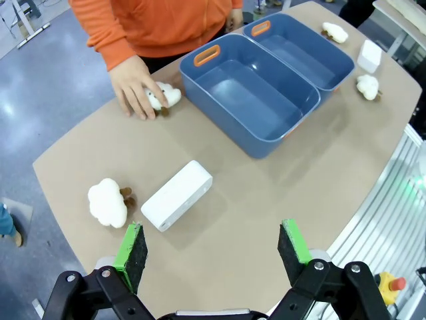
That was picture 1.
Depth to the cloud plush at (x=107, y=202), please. 42.3 cm.
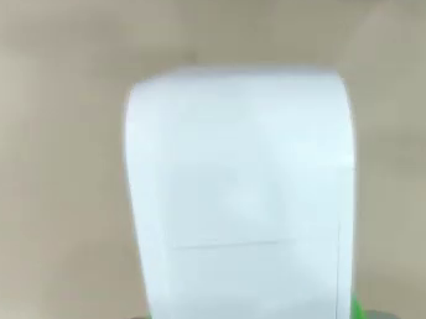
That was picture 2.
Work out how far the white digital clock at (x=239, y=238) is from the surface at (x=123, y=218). 20.6 cm.
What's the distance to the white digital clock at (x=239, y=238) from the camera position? 9.7 cm.
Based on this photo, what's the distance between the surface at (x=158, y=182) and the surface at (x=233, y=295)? 3.1 cm.
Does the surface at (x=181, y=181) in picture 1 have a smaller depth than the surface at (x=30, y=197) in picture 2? No.
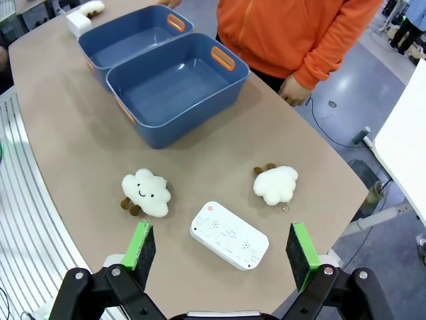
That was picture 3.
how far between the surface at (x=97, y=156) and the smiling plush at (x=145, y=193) 15.7 cm.
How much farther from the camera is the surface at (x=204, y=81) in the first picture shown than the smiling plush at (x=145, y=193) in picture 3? 16.2 cm.
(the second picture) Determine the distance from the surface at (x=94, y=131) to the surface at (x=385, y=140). 18.5 cm.
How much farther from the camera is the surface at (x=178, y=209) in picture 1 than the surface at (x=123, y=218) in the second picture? 11.4 cm.
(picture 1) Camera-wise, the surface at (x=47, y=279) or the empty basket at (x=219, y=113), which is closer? The empty basket at (x=219, y=113).
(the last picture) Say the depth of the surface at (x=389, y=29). 293.9 cm.
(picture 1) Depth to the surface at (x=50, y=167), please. 49.2 cm.
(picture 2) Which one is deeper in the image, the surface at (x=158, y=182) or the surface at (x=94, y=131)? The surface at (x=94, y=131).
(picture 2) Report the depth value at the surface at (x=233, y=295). 10.0 cm.
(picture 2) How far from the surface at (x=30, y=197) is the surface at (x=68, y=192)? 3.1 cm.
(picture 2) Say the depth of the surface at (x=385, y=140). 26.4 cm.
